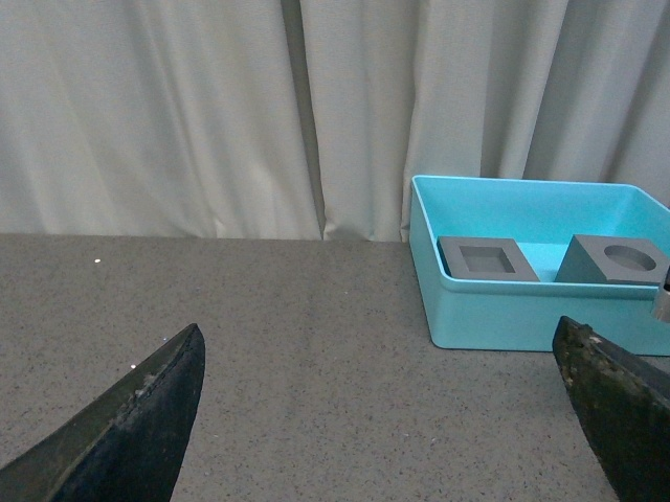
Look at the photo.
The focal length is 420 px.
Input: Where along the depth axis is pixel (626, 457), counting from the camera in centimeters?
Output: 7.8 centimeters
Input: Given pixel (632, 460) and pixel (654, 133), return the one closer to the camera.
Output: pixel (632, 460)
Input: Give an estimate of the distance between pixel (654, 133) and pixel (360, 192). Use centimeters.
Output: 41.6 centimeters
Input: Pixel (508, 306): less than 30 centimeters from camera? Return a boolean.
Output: false
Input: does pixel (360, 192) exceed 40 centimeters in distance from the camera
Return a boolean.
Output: true
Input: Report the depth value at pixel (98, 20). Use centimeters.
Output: 46.2 centimeters
